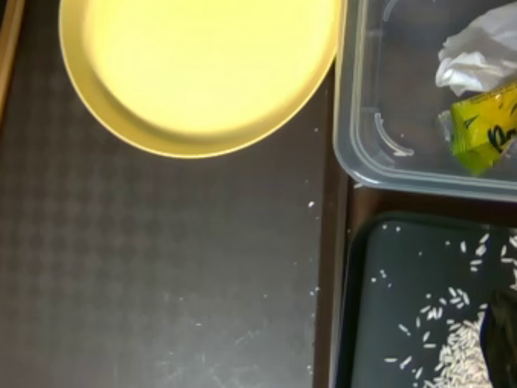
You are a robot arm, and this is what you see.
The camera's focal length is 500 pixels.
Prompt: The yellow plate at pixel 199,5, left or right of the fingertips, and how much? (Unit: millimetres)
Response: left: 22 millimetres

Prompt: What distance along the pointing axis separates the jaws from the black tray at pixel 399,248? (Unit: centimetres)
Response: 16.8 centimetres

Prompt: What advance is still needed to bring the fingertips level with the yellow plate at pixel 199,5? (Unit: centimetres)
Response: 26.2 centimetres

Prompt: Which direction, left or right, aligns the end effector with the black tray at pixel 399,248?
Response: right

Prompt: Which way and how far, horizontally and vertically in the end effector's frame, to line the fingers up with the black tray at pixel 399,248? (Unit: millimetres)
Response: right: 97 millimetres; down: 102 millimetres

